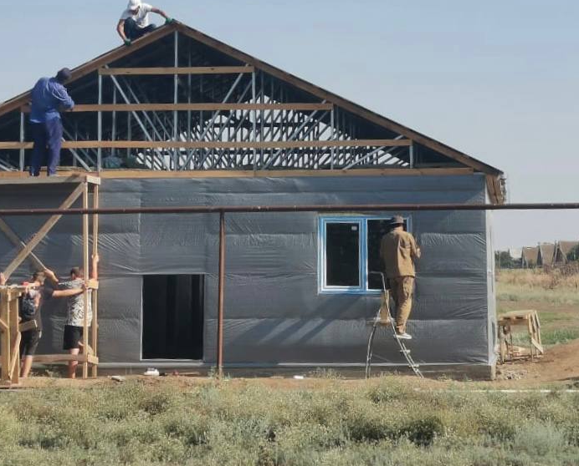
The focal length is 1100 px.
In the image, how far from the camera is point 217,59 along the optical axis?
18.0m

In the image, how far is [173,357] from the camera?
19.6 m

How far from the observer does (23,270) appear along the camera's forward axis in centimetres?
1748

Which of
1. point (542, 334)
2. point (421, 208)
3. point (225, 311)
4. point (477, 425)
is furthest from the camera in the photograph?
point (542, 334)

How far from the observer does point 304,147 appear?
57.0ft

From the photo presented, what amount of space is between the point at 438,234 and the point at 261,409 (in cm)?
670

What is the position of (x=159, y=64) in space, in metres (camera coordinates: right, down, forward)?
(-2.21, -2.87, 18.49)

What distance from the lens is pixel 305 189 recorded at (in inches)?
688

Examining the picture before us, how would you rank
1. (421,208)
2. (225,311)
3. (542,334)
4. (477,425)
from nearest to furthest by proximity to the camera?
1. (477,425)
2. (421,208)
3. (225,311)
4. (542,334)

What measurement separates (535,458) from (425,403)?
1919 millimetres

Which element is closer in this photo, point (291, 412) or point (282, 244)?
point (291, 412)

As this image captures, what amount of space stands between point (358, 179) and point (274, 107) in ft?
5.79

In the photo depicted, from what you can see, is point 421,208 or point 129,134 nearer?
point 421,208

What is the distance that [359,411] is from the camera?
1108cm

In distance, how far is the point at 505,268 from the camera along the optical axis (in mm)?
78270

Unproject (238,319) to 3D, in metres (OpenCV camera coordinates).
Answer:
(-0.79, 1.35, 17.23)

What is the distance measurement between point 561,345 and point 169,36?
11054mm

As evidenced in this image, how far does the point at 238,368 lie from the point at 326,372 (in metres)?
1.50

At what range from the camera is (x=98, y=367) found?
56.4 feet

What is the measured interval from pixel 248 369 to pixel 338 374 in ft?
4.63

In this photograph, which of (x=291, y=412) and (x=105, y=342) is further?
(x=105, y=342)

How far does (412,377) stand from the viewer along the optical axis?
50.5 feet

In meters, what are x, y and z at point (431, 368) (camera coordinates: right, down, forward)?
(2.17, 2.07, 16.96)
